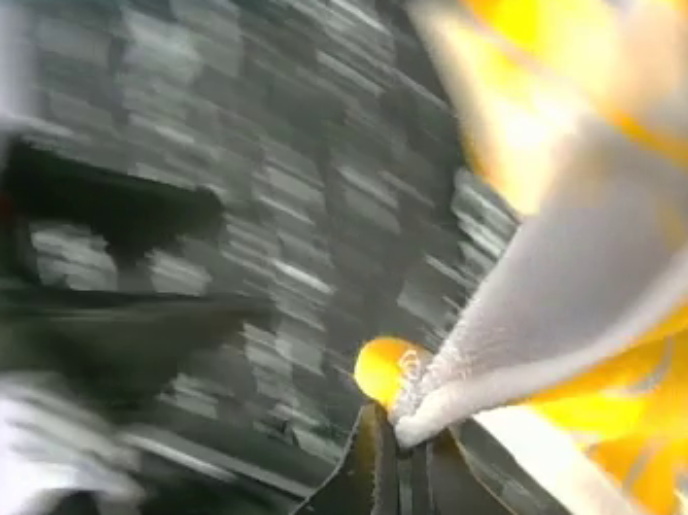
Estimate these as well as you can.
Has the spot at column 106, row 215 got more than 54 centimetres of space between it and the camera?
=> nope
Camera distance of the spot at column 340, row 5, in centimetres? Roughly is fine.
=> about 50 centimetres
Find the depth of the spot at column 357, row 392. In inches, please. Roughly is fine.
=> about 21 inches
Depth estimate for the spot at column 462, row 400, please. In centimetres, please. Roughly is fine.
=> about 13 centimetres
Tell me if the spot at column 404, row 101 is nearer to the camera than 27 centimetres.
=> nope
